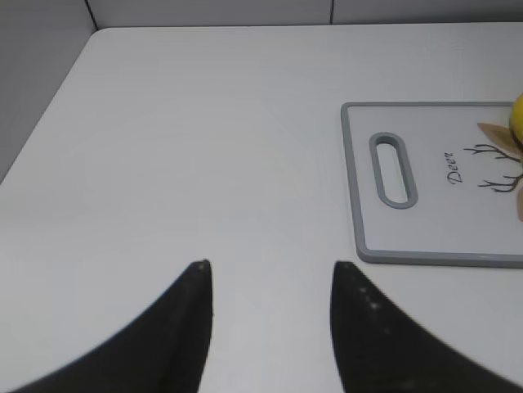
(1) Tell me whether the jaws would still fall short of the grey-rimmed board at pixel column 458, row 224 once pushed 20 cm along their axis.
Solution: yep
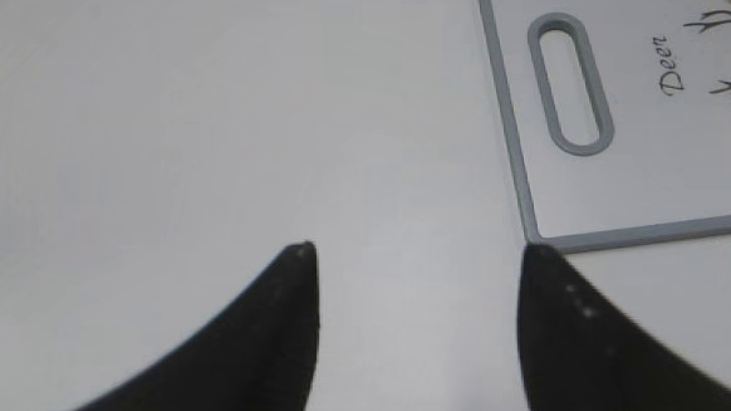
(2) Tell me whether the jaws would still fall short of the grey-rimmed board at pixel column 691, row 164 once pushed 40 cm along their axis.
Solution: nope
